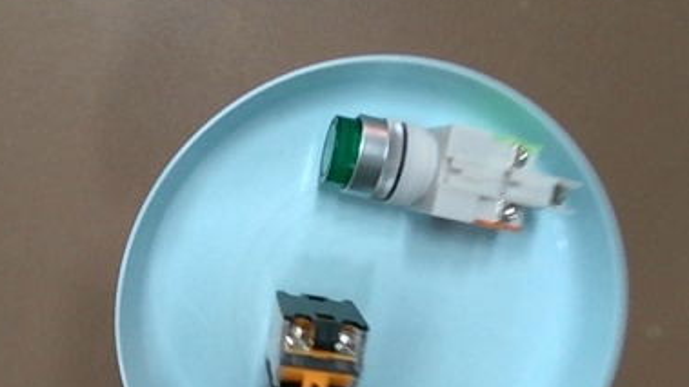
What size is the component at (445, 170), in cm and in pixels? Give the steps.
Actual size ≈ 8.2 cm
Edges: (324, 146), (568, 195)
Apparent size = √((568 − 324)² + (195 − 146)²) = 249 px
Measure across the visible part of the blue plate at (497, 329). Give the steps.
Actual size ≈ 18.4 cm
Edges: (117, 307), (624, 307)
Apparent size = 624 − 117 = 507 px
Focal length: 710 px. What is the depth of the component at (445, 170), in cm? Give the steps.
Depth = focal length × actual size ÷ apparent size = 710 × 8.2 ÷ 249 = 23.4 cm
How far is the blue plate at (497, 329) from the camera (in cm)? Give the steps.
Depth = focal length × actual size ÷ apparent size = 710 × 18.4 ÷ 507 = 25.8 cm
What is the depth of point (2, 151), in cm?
24.2
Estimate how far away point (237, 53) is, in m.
0.24
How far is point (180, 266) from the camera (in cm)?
25.1
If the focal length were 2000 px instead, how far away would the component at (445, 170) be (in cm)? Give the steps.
Depth = focal length × actual size ÷ apparent size = 2000 × 8.2 ÷ 249 = 65.9 cm
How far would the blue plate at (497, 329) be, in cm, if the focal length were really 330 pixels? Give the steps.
Depth = focal length × actual size ÷ apparent size = 330 × 18.4 ÷ 507 = 12.0 cm
